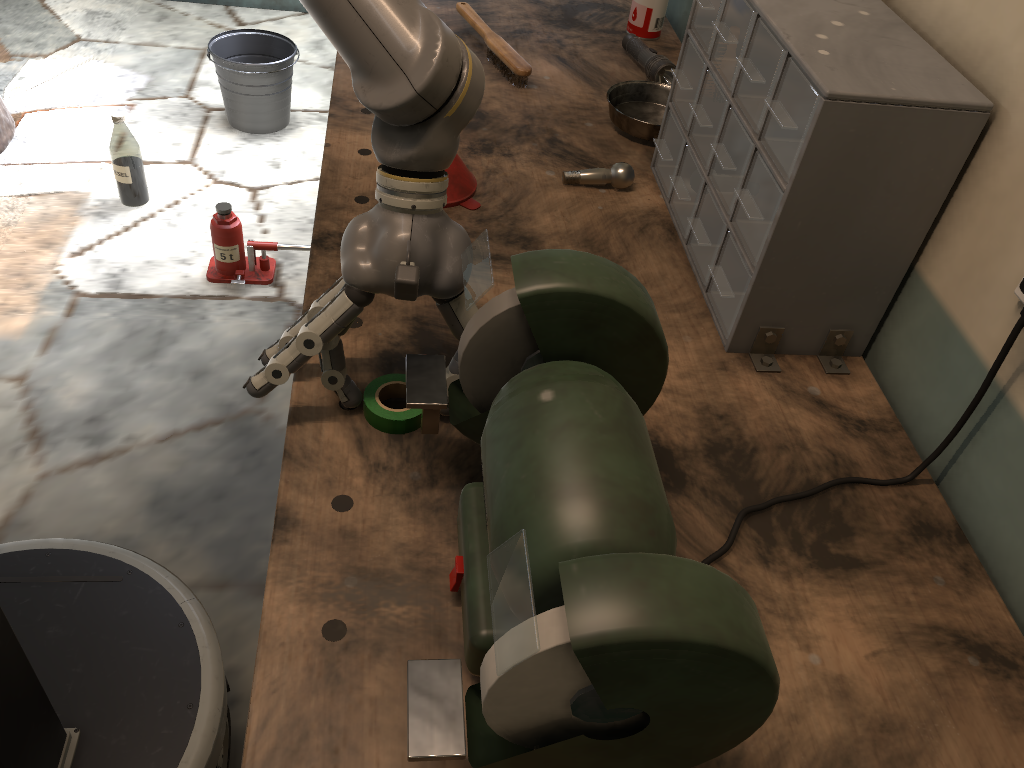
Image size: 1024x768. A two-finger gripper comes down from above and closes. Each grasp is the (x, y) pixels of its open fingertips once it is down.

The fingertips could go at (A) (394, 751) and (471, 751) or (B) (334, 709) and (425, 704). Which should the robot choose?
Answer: A

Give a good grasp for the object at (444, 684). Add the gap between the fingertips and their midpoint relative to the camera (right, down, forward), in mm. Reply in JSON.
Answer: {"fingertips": [[386, 731], [478, 728]], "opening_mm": 56, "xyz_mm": [-48, 211, 523]}

